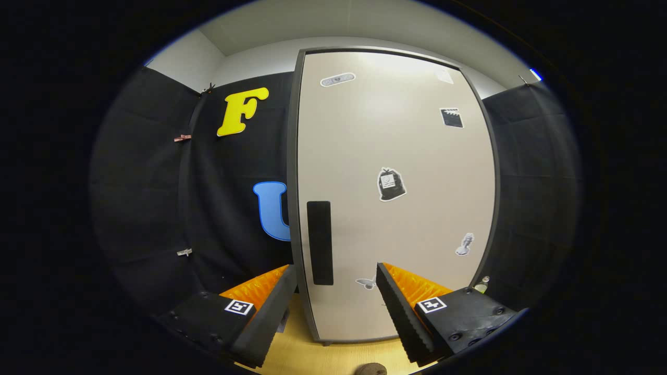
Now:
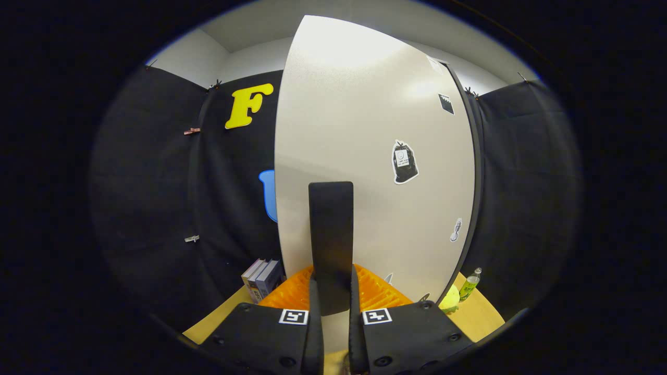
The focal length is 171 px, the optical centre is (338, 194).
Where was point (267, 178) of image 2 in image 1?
[262, 190]
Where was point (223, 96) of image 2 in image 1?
[216, 101]
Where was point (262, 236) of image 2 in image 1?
[257, 250]
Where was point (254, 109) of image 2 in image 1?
[248, 115]
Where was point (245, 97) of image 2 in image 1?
[239, 101]
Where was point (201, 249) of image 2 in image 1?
[194, 263]
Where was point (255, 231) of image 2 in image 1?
[249, 245]
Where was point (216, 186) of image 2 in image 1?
[208, 197]
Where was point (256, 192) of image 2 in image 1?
[249, 205]
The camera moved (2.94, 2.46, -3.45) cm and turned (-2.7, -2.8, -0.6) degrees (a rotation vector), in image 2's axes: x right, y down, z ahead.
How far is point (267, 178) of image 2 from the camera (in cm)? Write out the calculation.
In image 1: (262, 190)
Lens distortion: small
Corrected for the turn = (262, 190) rotated by (2.7, 2.8, 0.6) degrees = (272, 181)
Disparity in x = 272 - 267 = 5 px, too small to triangulate
Depth ≈ 71.9 cm
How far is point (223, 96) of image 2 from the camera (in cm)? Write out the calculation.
In image 1: (216, 101)
Lens distortion: too large to triangulate
Depth ≈ 67.5 cm
